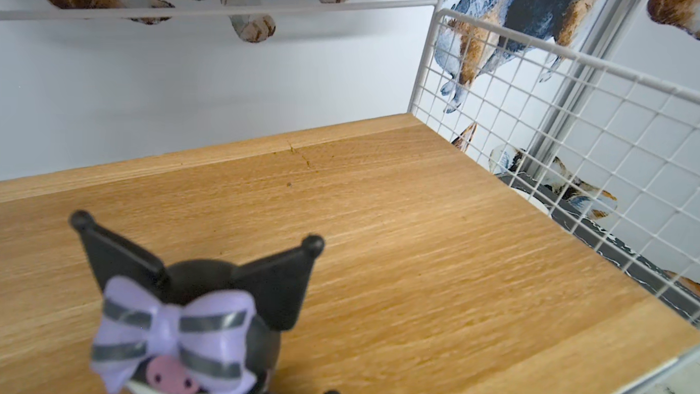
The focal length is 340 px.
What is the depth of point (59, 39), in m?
0.324
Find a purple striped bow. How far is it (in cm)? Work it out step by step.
Location: (144, 339)
Edges: (96, 333), (246, 351)
Span in pixels = sqrt((246 - 96)^2 + (351 - 333)^2) = 151 px
Actual span ≈ 2.8 cm
Distance = focal length * actual span / span in pixels = 340 * 2.8 / 151 = 6.3 cm
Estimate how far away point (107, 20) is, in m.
0.329
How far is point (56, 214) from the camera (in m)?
0.164
